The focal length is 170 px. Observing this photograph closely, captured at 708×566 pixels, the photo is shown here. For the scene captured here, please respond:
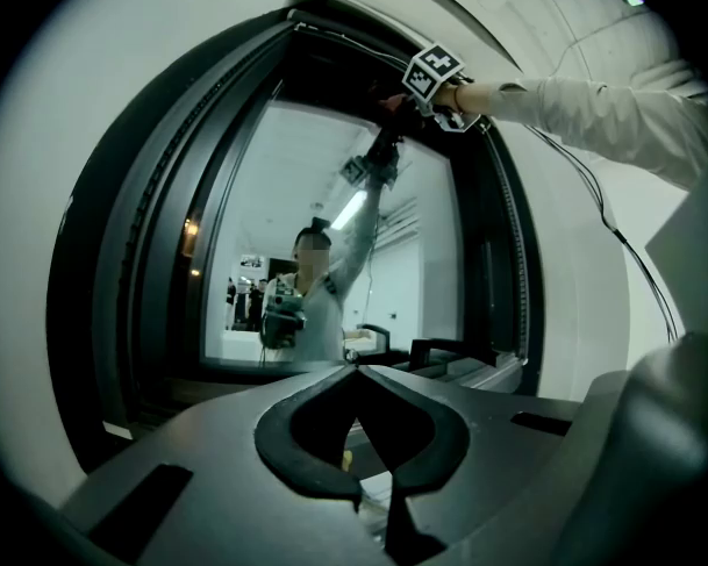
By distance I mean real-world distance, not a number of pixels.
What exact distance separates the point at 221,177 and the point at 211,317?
0.249m

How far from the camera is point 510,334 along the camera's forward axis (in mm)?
346

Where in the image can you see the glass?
(348,238)

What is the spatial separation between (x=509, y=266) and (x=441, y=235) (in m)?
0.295

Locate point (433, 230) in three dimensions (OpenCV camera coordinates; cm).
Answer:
(32.1, -21.2, 66.1)

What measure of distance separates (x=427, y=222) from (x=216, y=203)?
2.398ft

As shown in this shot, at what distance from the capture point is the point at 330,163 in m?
1.821

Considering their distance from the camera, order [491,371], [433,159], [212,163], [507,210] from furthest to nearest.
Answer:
1. [433,159]
2. [507,210]
3. [491,371]
4. [212,163]

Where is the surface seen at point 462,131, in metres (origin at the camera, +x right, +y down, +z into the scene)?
(0.216, -0.299, 0.249)

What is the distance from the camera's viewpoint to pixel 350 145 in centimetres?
158.6

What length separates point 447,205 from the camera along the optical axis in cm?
58.3

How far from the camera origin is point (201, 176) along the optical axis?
16.2 cm

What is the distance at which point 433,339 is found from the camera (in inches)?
8.64

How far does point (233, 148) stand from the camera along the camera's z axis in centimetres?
22.4

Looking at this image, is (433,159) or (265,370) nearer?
(265,370)

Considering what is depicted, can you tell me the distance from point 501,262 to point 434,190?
1.422 feet

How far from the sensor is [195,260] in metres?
0.199

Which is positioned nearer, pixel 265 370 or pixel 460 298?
pixel 265 370
